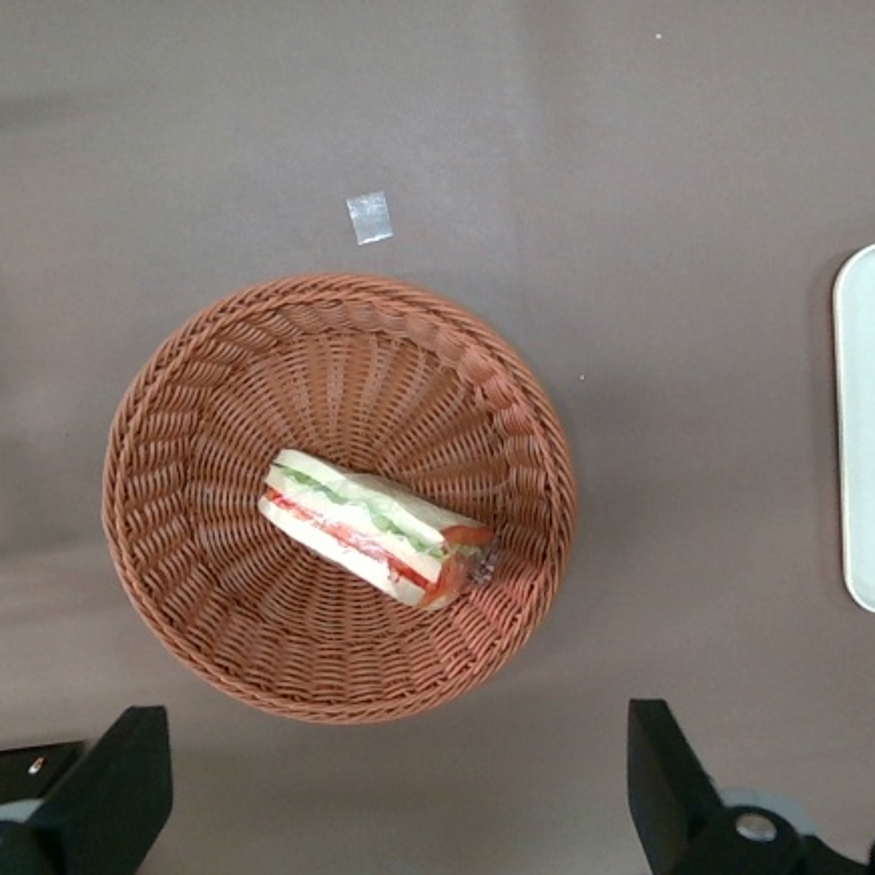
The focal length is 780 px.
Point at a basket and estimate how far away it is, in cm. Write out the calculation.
Location: (362, 372)
Edges: (105, 498), (574, 498)
Apparent span = 574 − 105 = 469 px
Real span ≈ 29.4 cm
Depth = focal length × real span / apparent span = 780 × 29.4 / 469 = 48.9 cm
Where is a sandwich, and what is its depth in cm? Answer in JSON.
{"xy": [416, 548], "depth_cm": 43.4}
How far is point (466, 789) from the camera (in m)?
0.59
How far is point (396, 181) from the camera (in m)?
0.51
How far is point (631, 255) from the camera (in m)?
0.52
